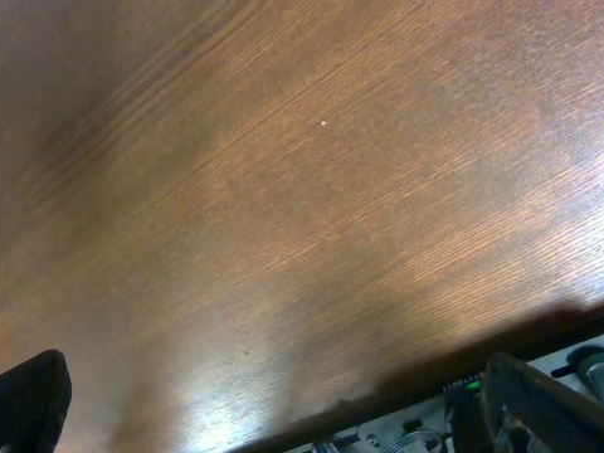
distance camera to the spot at (4,178): 0.413m
line length the spot at (424,283) to the spot at (423,350): 0.055m
camera-to-spot at (331,264) distance: 0.336m
the spot at (176,74)–the spot at (331,264) distance: 0.207m
the spot at (424,283) camera distance: 0.320m
